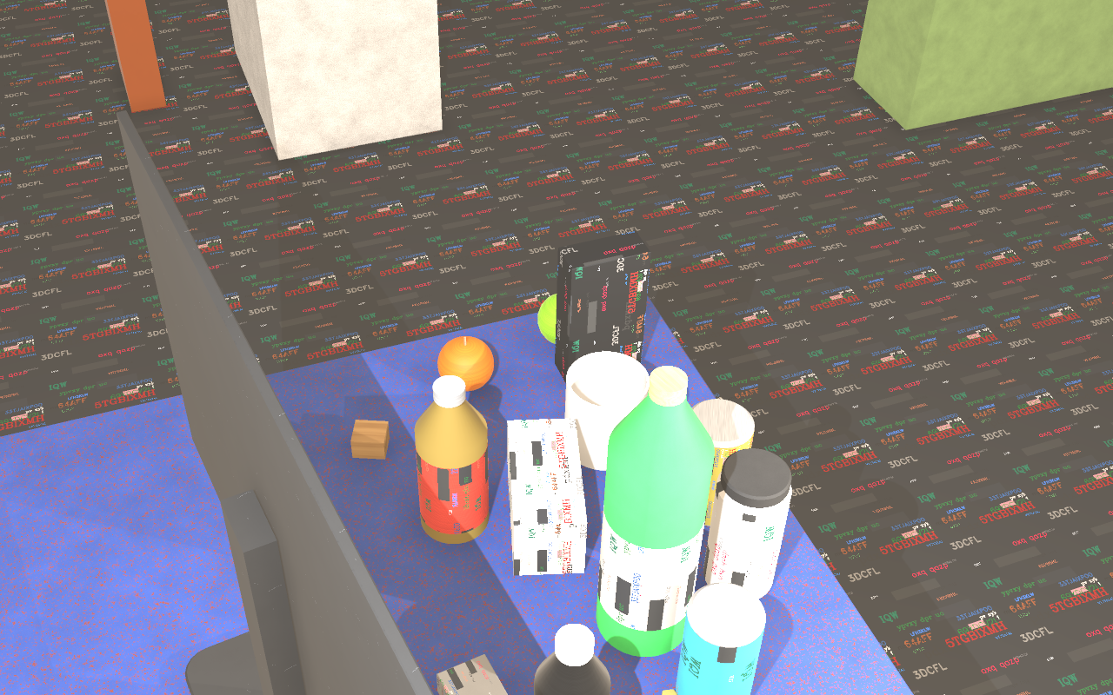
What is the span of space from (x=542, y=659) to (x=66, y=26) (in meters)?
3.293

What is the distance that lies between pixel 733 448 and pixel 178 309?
523 millimetres

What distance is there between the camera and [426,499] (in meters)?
1.282

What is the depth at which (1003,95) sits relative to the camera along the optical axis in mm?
3640

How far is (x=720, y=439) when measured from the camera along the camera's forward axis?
1.256 metres

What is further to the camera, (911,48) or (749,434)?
(911,48)

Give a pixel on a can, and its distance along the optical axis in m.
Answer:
[720,641], 1.088 m

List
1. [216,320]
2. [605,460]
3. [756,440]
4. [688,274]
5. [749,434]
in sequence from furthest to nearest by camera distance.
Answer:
[688,274] > [756,440] > [605,460] > [749,434] > [216,320]

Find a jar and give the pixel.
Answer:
(748, 520)

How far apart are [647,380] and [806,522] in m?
1.298

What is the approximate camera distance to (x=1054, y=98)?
3.724m

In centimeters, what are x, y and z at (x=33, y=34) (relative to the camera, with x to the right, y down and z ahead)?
(-152.7, -91.5, 387.2)

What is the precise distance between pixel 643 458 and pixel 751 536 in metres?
0.189

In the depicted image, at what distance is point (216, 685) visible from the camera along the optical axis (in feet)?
3.849

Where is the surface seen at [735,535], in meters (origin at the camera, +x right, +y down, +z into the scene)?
(0.162, 0.170, 1.200)

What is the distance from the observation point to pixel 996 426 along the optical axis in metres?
2.765

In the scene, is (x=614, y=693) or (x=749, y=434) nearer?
(x=614, y=693)

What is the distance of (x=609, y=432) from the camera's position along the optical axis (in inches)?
53.12

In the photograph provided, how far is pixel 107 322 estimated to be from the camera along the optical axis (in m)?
2.942
